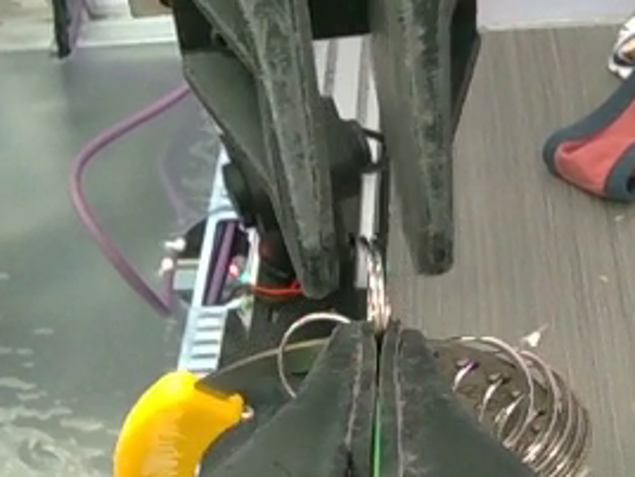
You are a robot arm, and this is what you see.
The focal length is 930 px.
Input: Which is nearest the camera out of the spot at pixel (x=437, y=236) and the spot at pixel (x=81, y=67)? Return JSON.
Output: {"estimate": "spot at pixel (x=437, y=236)"}
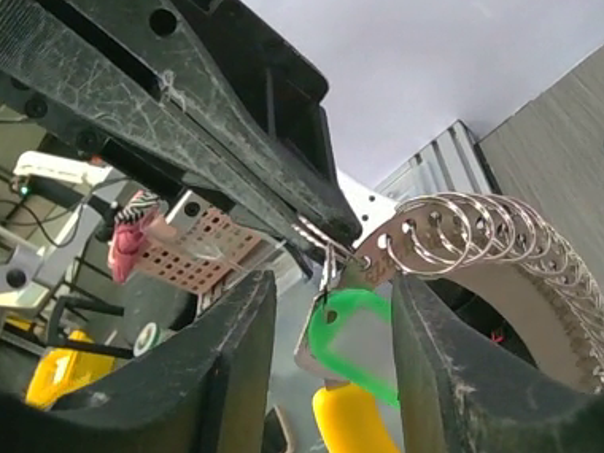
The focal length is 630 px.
Input: Which is nearest the camera out of the spot at pixel (x=247, y=417) and the spot at pixel (x=394, y=337)? Return JSON.
Output: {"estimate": "spot at pixel (x=247, y=417)"}
